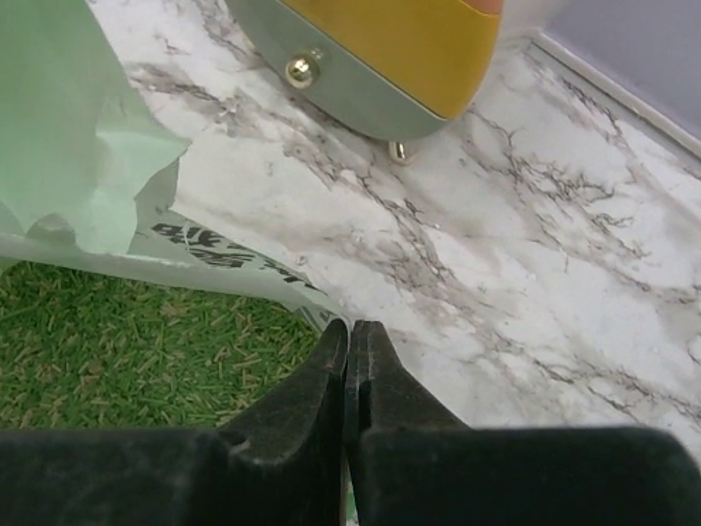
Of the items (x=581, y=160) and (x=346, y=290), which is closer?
(x=346, y=290)

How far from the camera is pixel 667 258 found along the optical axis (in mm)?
423

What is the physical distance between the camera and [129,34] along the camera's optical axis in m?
0.46

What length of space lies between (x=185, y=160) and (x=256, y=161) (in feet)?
0.17

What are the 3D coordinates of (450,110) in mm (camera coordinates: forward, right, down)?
(331, 60, -91)

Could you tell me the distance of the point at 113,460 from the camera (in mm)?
34

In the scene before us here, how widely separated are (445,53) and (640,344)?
25.4 cm

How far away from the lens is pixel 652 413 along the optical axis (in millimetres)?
374

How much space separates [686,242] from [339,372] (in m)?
0.42

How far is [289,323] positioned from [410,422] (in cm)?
28.7

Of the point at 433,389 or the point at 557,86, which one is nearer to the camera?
the point at 433,389

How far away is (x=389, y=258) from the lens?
404 millimetres

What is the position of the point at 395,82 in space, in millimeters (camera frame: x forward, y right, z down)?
(343, 28, -111)

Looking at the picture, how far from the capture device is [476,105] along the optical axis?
18.31 inches

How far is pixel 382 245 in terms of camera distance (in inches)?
16.05

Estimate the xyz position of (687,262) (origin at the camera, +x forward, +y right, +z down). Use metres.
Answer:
(0.423, 0.266, 0.000)

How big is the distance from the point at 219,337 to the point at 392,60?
20.1 centimetres

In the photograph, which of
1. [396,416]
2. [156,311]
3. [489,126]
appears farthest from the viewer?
[489,126]

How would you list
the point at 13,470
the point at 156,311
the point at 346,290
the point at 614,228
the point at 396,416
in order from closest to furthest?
the point at 13,470 → the point at 396,416 → the point at 156,311 → the point at 346,290 → the point at 614,228

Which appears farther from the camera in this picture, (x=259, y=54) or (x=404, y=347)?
(x=259, y=54)

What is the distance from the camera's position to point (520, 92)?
0.47 meters

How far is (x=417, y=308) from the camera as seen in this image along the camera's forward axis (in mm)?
391

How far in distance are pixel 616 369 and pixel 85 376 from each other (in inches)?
13.88
